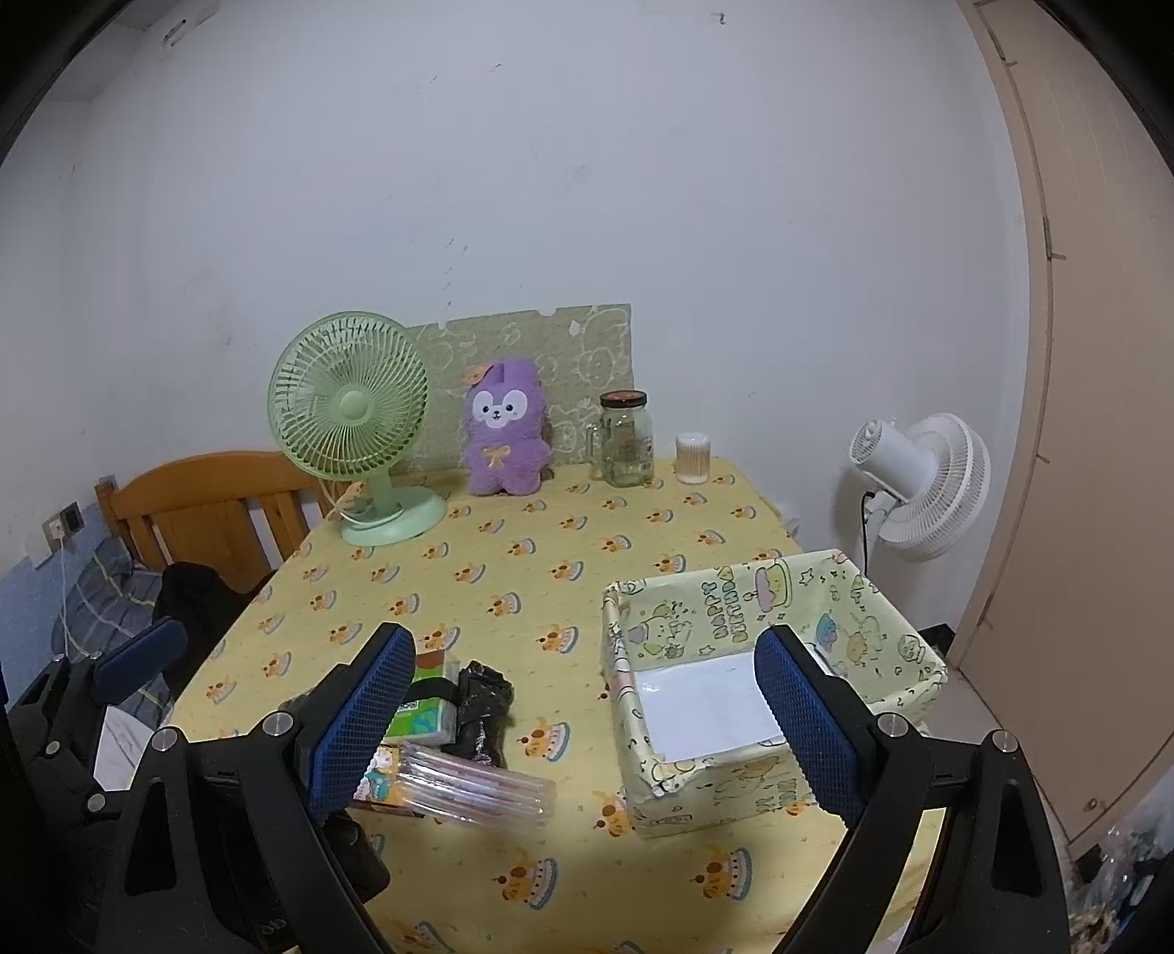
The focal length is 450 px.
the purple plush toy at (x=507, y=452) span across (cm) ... 12.2
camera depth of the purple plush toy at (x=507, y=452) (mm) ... 693
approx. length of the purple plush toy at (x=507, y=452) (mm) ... 220
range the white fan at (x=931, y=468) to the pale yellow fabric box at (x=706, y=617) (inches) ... 24.6
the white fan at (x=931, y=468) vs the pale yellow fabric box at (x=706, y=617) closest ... pale yellow fabric box
